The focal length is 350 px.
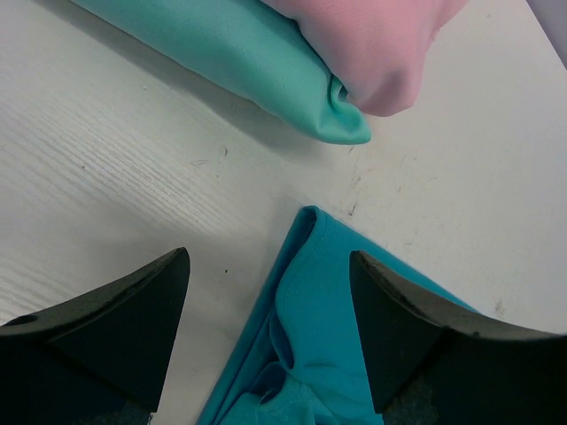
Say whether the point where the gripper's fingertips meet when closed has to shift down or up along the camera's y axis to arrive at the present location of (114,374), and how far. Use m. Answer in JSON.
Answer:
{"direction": "down", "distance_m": 0.022}

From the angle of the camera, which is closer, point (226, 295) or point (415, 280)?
point (226, 295)

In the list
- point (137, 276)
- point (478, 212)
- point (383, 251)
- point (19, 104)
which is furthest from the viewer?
point (478, 212)

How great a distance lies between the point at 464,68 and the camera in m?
0.292

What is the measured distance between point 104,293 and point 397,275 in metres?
0.087

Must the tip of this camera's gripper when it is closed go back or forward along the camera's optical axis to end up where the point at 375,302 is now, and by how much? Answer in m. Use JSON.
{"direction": "back", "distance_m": 0.040}

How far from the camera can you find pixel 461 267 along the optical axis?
292 millimetres

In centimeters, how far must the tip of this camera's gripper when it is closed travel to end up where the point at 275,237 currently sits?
6.6

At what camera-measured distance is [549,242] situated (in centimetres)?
35.3

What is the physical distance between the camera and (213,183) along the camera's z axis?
0.649 feet

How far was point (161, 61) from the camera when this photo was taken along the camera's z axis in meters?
0.184

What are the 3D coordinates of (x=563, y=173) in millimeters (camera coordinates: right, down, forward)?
(296, -45, 362)

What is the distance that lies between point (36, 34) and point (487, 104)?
1.086 feet

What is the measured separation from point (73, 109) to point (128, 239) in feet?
0.225

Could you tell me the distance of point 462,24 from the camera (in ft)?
0.953

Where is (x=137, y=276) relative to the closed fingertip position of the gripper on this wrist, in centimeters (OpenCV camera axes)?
(-4.0, 0.2, -4.1)

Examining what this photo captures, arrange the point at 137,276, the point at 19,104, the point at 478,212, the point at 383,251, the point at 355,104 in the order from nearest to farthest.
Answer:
the point at 137,276
the point at 19,104
the point at 355,104
the point at 383,251
the point at 478,212

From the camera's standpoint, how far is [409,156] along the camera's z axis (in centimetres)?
26.4

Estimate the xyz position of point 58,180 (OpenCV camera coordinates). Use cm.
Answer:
(-10.6, -1.7, 16.4)

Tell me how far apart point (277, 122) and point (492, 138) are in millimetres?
213

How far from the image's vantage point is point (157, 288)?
111mm

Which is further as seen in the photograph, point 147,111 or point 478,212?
point 478,212

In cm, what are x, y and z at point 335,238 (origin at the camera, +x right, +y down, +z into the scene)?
(3.2, 1.3, 21.1)

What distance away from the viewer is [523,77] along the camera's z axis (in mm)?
329

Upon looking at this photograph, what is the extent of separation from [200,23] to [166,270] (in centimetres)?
10.1

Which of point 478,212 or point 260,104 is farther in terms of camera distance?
point 478,212
